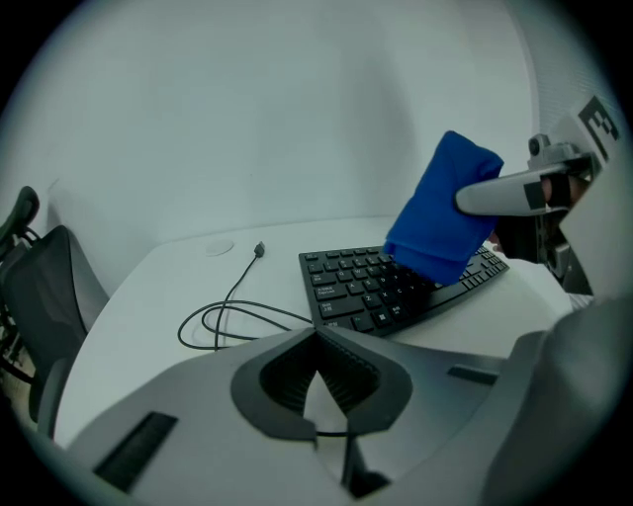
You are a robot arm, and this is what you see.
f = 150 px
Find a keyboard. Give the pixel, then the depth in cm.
x=366, y=286, 16.0 centimeters
